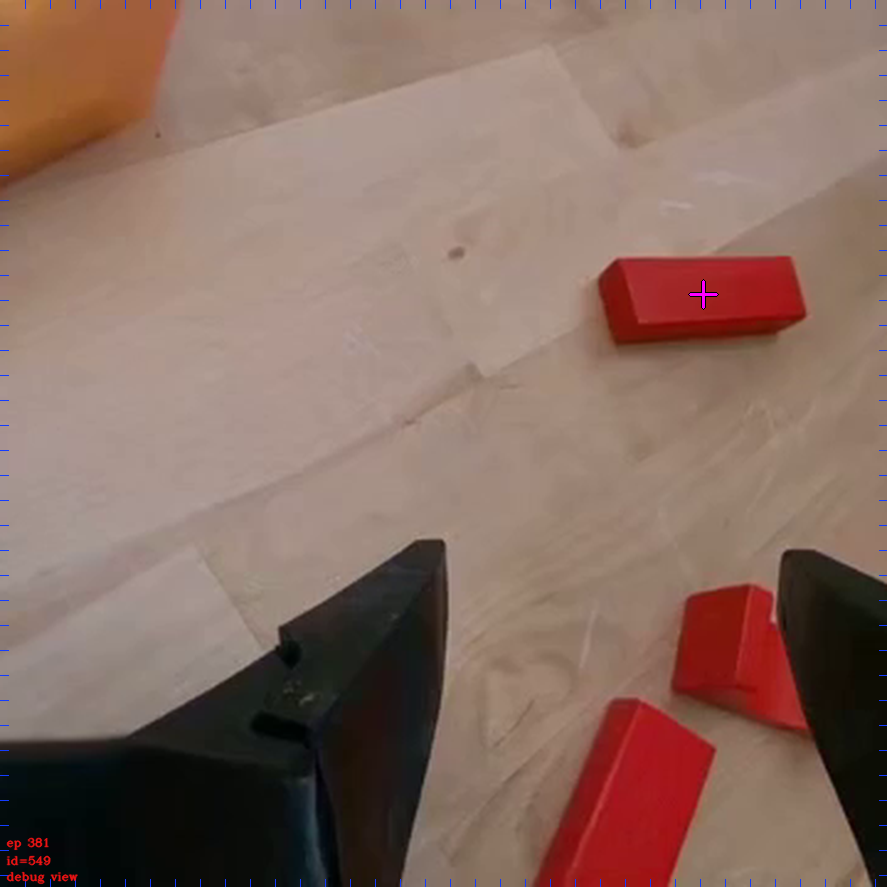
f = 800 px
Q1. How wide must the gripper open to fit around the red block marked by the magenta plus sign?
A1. approx. 2.8 cm

